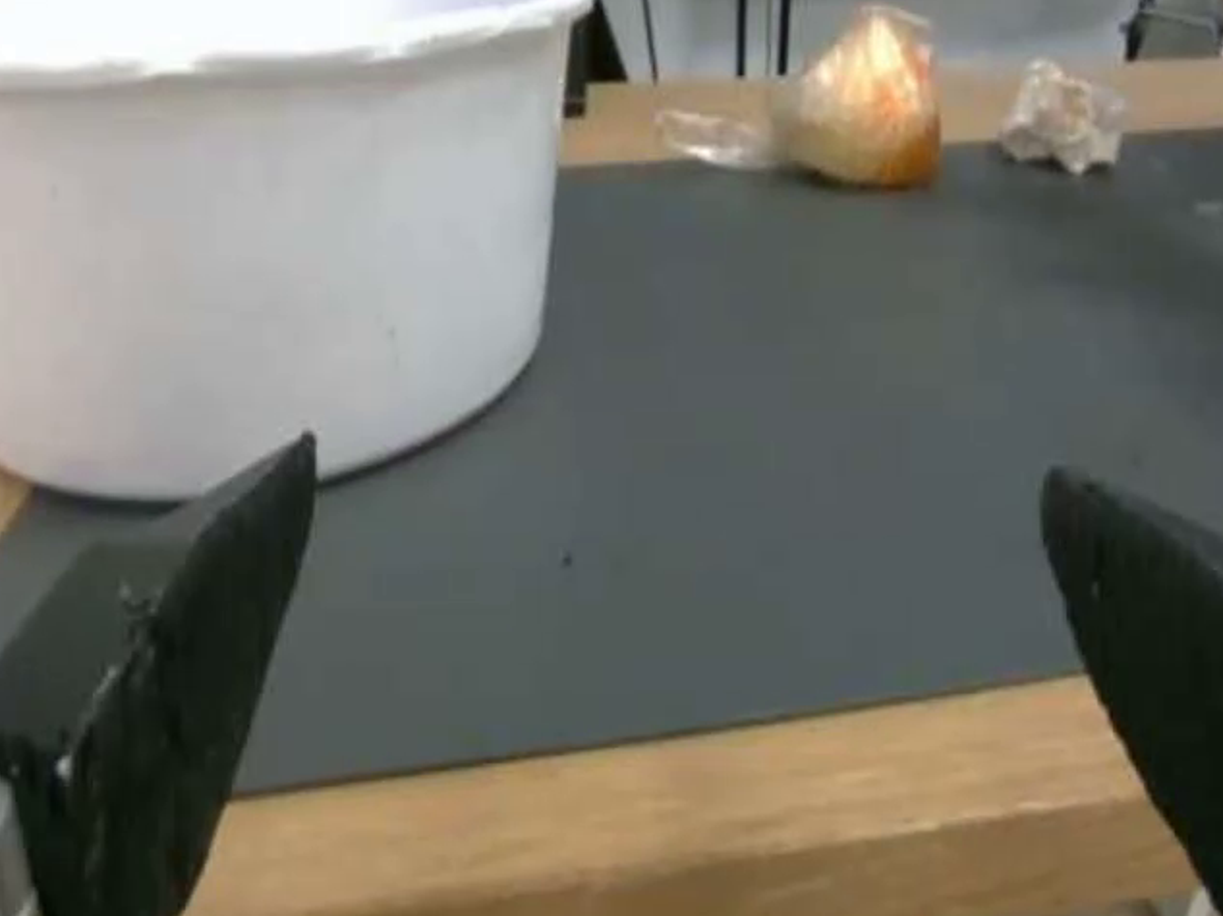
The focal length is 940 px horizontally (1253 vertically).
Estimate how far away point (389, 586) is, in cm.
22.5
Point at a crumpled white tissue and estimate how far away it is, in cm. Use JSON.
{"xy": [1061, 114], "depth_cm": 51.1}
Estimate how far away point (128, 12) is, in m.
0.37
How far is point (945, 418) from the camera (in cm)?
28.5
